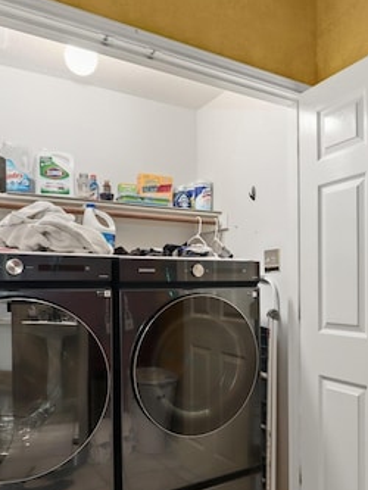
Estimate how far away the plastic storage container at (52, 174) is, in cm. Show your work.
Edge pixels: (55, 152), (55, 196)
Actual size ≈ 22.9 cm
Size in pixels = 196 - 152 = 44 px
Focal length ≈ 430 px
Depth = focal length × actual size / size in pixels = 430 × 22.9 / 44 = 223.8 cm
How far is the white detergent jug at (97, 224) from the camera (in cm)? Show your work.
Edge pixels: (86, 204), (114, 248)
Actual size ≈ 26.7 cm
Size in pixels = √((114 - 86)² + (248 - 204)²) = 52 px
Depth = focal length × actual size / size in pixels = 430 × 26.7 / 52 = 220.8 cm
